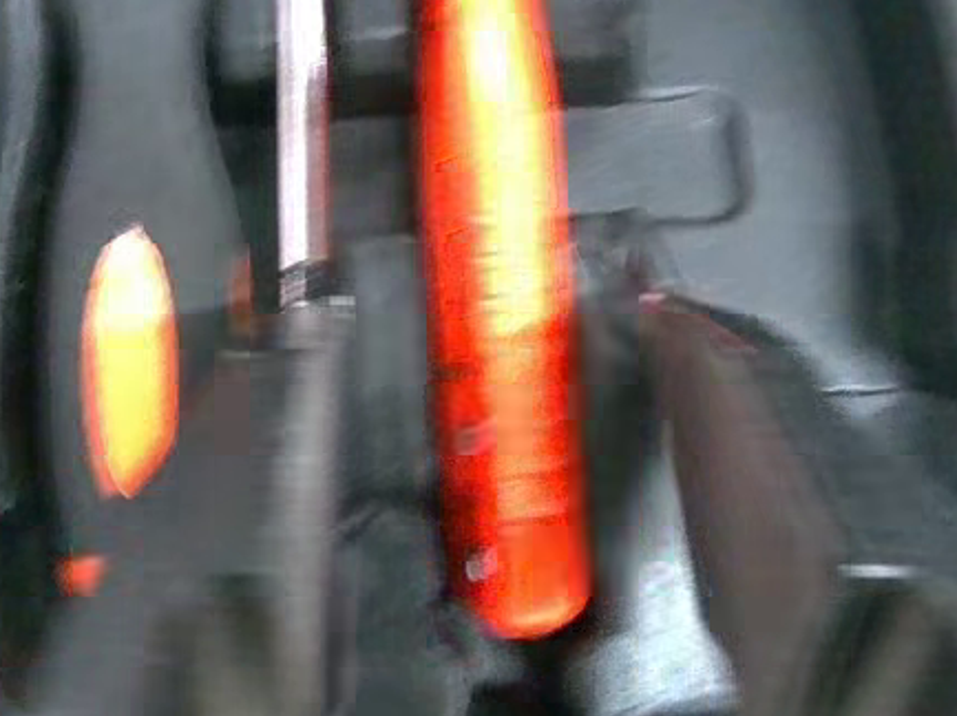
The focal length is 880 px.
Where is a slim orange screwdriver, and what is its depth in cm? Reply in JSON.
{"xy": [493, 124], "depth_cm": 10.5}
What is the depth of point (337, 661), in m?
0.09
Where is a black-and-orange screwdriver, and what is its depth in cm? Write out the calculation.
Pixel: (144, 244)
Edges: (60, 171), (224, 171)
Apparent size = 224 − 60 = 164 px
Actual size ≈ 1.9 cm
Distance from the camera = focal length × actual size / apparent size = 880 × 1.9 / 164 = 10.2 cm
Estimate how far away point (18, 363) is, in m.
0.10
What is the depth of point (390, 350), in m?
0.11
